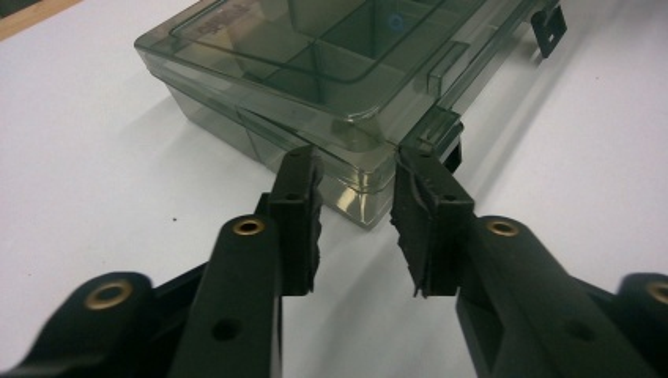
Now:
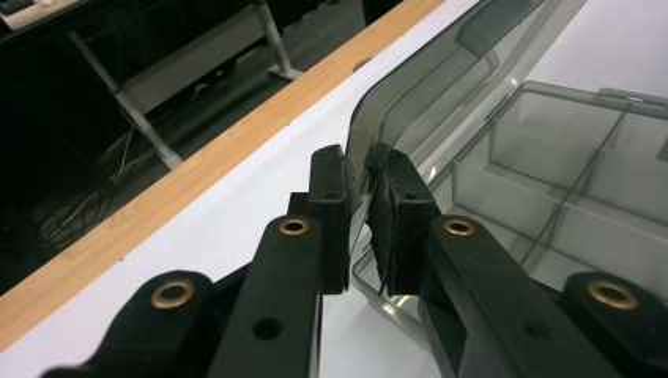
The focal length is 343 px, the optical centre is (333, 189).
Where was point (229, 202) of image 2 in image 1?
[52, 41]
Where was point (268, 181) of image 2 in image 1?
[105, 23]
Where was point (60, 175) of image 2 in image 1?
out of view
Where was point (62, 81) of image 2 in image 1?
out of view
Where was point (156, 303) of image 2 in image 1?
on the gripper
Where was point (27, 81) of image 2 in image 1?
out of view
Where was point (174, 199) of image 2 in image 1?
out of view
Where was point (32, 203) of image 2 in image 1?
out of view
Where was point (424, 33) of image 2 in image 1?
out of view
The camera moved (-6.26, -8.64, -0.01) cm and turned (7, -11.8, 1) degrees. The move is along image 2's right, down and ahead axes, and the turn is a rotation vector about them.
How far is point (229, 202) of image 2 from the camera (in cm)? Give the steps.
In image 1: (52, 41)
Lens distortion: small
Without the rotation = (52, 41) rotated by (-7, 11.8, -1) degrees = (160, 107)
Parallax in y = 107 − 202 = -95 px
Pixels from centre = 107 − 189 = -82 px
Depth = (focal length × move down − pixels from centre × move ahead) / parallax = (343 × (-8.64) − (-82) × (-0.01)) / (-95) = (-2963.52 − 0.82) / (-95) = -2964.34 / (-95) = 31.2 cm
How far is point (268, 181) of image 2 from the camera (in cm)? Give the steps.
In image 1: (105, 23)
Lens distortion: small
Without the rotation = (105, 23) rotated by (-7, 11.8, -1) degrees = (201, 89)
Parallax in y = 89 − 181 = -92 px
Pixels from centre = 89 − 189 = -100 px
Depth = (focal length × move down − pixels from centre × move ahead) / parallax = (343 × (-8.64) − (-100) × (-0.01)) / (-92) = (-2963.52 − 1) / (-92) = -2964.52 / (-92) = 32.2 cm
